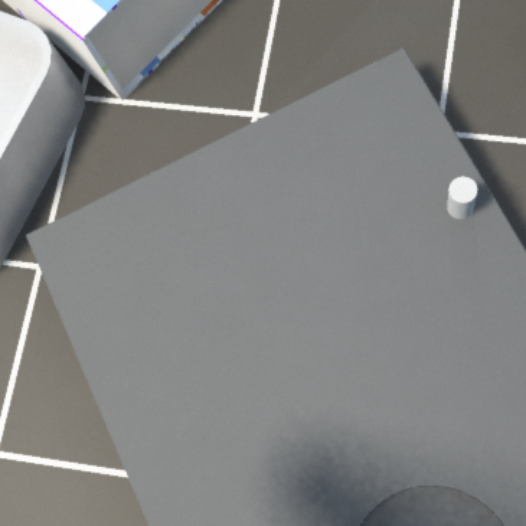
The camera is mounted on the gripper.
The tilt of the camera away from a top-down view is 21 degrees.
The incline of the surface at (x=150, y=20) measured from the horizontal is 90 degrees.
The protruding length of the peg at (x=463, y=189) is 1.1cm.
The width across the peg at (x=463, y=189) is 0.7cm.
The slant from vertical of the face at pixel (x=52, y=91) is 0 degrees.
